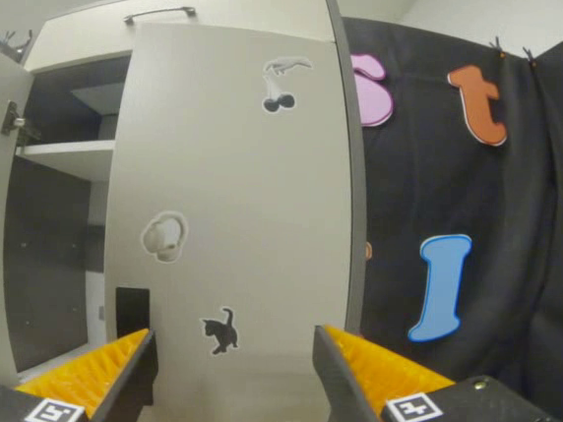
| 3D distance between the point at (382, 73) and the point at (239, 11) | 50.4 cm |
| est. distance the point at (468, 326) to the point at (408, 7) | 210.3 cm |
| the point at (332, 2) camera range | 39.8 cm |
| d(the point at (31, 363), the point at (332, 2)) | 85.4 cm |
